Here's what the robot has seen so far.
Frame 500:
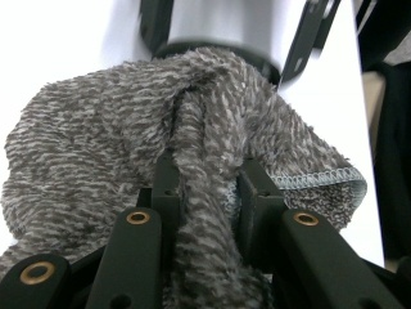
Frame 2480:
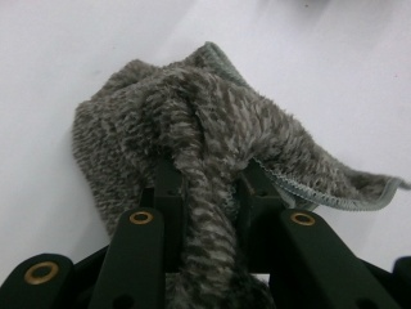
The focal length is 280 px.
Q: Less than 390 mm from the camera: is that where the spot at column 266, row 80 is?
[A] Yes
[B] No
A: [A]
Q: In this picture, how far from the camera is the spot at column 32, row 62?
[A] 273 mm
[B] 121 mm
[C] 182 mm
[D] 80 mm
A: [C]
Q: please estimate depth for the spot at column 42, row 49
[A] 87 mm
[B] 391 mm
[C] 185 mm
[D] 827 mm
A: [C]
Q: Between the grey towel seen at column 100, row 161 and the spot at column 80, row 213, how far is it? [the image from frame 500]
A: 19 mm
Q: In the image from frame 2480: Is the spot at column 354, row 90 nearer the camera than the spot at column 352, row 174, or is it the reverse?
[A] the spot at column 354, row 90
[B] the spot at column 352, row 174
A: [B]
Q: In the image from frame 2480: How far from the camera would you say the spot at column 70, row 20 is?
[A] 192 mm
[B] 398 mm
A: [A]
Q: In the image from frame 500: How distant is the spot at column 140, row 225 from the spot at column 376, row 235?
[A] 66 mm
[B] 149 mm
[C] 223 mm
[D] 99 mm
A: [B]
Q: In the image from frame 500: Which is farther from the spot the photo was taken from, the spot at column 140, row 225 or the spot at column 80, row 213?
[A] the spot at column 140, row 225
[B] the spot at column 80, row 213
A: [B]
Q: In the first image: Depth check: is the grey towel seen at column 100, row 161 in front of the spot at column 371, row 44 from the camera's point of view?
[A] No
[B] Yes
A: [B]
